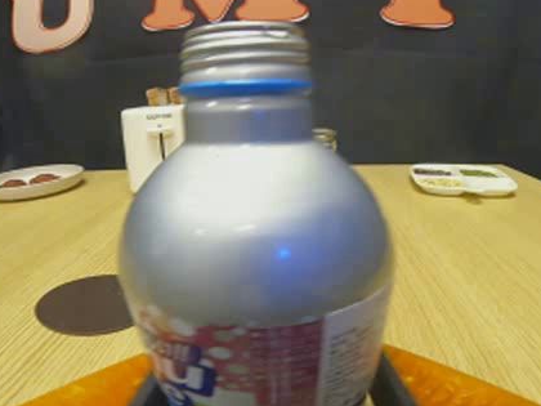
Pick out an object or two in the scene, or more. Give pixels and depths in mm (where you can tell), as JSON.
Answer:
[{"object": "dark round coaster", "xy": [83, 303], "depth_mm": 320}, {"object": "blue neck ring", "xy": [247, 88]}]

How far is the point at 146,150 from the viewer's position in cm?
65.1

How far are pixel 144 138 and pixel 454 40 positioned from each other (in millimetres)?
735

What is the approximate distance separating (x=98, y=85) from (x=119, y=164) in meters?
0.240

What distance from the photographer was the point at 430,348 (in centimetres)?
25.7

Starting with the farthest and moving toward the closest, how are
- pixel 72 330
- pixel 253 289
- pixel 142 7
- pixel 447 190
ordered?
pixel 142 7 → pixel 447 190 → pixel 72 330 → pixel 253 289

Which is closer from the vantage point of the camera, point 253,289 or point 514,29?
point 253,289

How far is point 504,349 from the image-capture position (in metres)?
0.243

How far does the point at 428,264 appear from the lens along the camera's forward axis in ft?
1.292

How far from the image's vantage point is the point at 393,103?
2.915 ft

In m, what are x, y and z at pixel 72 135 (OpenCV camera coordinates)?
(-0.521, -0.202, 0.995)

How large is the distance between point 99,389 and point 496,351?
0.258 metres

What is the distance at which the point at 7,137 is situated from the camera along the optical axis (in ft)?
3.325

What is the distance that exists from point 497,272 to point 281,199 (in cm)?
36.8

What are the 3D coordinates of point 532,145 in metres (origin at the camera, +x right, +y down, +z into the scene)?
(0.657, -0.164, 0.878)

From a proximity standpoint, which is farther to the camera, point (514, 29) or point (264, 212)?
point (514, 29)

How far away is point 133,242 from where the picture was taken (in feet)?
0.299

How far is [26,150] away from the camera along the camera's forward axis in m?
1.018
